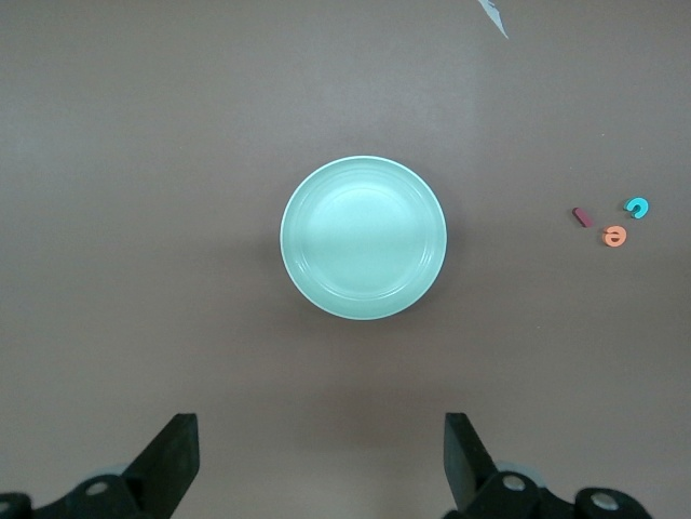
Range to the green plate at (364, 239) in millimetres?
516

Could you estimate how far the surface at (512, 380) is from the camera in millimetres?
554

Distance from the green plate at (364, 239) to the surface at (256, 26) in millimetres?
273

